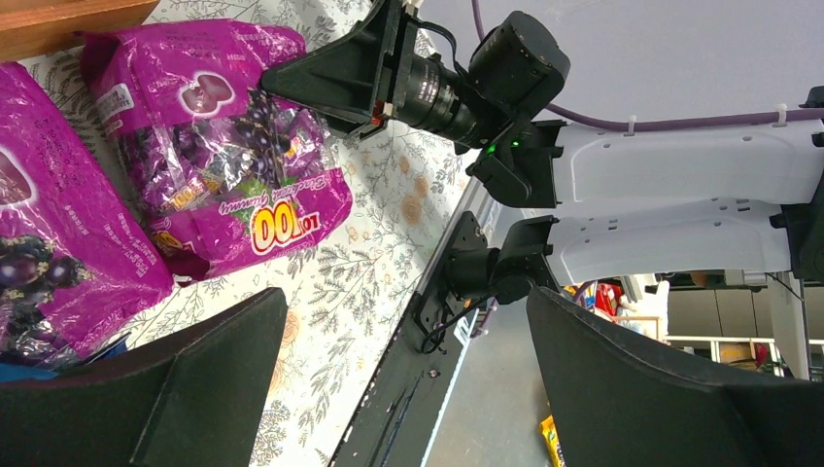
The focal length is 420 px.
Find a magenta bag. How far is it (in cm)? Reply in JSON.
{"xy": [235, 177], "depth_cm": 26.2}
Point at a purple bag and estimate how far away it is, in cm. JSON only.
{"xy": [84, 274], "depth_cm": 19.3}
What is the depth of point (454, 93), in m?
0.35
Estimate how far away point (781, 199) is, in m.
0.31
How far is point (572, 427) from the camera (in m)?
0.11
